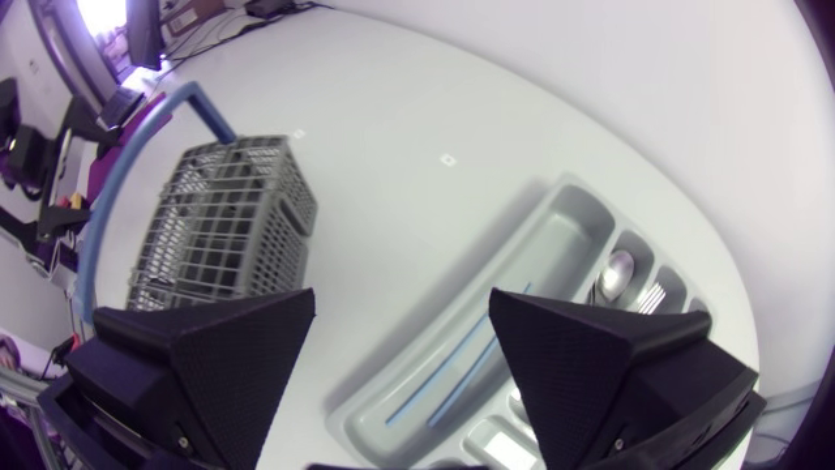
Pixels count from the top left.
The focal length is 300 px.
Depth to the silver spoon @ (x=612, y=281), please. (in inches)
Approximately 10.3 in.
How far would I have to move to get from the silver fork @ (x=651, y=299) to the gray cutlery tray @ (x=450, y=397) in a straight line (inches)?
Approximately 9.9 in.
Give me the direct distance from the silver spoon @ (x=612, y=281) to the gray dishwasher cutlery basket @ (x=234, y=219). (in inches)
roughly 14.7 in
